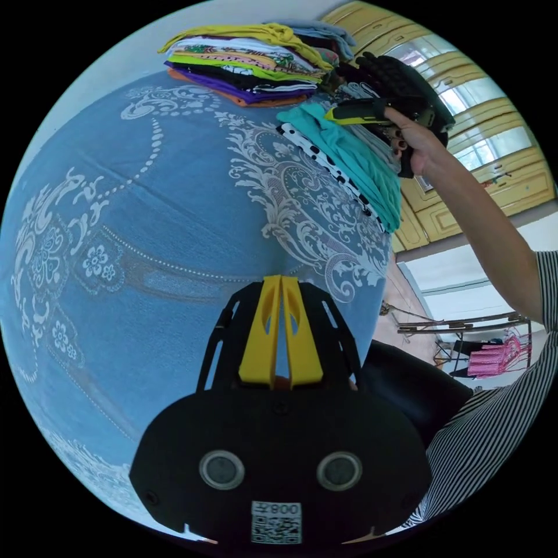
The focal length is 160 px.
what is distance of the surface at (x=186, y=336) to the camera 0.256 meters
what is distance of the surface at (x=170, y=211) to the camera 0.274 meters
what is distance of the surface at (x=161, y=349) to the camera 0.232 meters
what is distance of the surface at (x=363, y=197) to the camera 0.525 meters
what is distance of the surface at (x=244, y=189) to the camera 0.354 meters
what is distance of the surface at (x=306, y=268) to the camera 0.391 meters
At what distance from the camera does the surface at (x=189, y=277) appear? 0.275 meters
